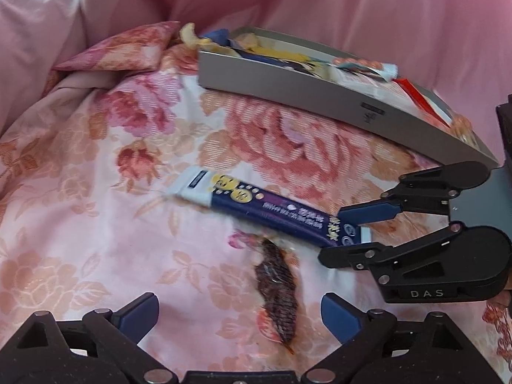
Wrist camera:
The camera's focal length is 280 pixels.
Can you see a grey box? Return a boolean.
true

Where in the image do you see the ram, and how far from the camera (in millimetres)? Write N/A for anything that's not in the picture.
N/A

